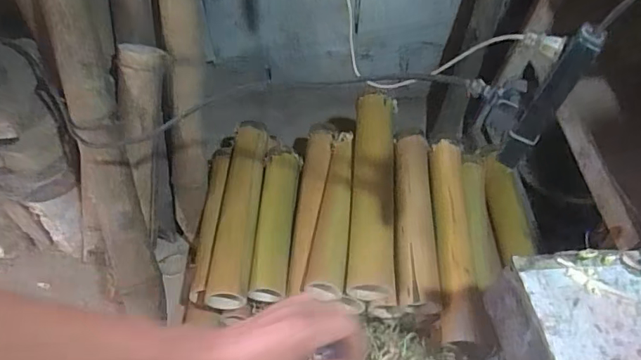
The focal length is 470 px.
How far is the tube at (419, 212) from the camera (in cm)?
89.6
